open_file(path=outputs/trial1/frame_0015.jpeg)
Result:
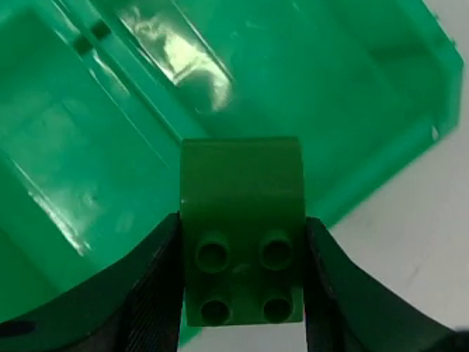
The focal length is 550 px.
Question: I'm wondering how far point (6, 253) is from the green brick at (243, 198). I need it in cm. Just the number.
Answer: 20.5

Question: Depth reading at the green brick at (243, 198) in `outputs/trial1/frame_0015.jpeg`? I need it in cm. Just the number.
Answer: 13.2

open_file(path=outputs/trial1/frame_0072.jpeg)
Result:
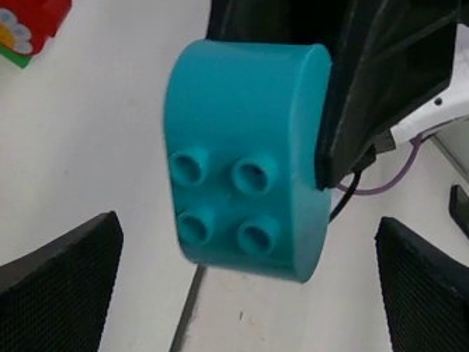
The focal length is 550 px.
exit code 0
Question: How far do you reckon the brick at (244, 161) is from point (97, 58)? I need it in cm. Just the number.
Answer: 39.5

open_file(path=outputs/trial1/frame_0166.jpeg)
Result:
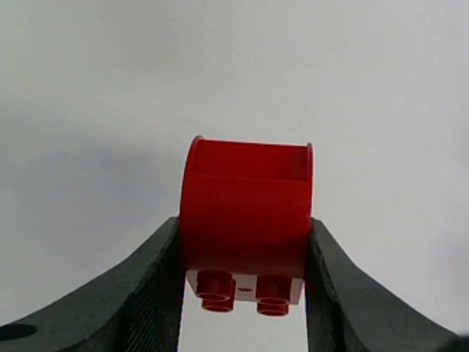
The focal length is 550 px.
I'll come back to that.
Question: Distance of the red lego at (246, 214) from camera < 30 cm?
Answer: Yep.

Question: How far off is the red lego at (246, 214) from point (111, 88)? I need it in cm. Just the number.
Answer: 23.4

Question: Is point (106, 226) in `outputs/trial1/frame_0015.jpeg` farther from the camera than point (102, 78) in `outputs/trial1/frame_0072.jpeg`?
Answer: Nope.

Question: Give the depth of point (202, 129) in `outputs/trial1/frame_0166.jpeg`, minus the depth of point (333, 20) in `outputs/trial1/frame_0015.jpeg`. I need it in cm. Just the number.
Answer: 7.6

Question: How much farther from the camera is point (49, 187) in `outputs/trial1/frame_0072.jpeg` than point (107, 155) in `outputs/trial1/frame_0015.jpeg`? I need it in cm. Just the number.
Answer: 10.2

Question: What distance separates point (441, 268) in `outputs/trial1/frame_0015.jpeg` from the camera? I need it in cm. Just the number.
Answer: 33.4

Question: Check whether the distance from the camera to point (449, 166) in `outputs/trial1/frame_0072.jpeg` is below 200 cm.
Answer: Yep.

